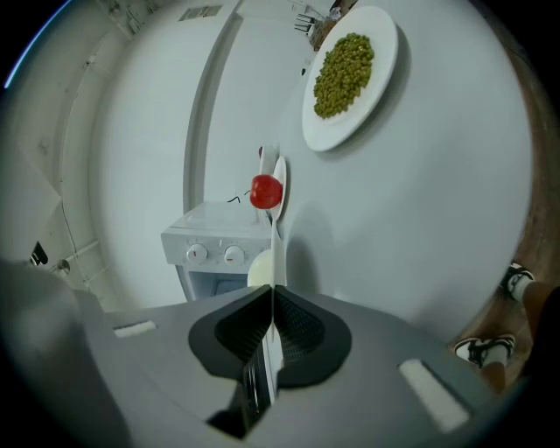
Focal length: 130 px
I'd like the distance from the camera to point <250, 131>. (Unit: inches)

45.0 inches

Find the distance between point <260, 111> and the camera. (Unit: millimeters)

1087 millimeters

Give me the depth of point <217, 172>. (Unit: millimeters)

1215 millimeters

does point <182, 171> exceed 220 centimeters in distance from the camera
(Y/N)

N

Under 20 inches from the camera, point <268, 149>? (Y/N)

Y

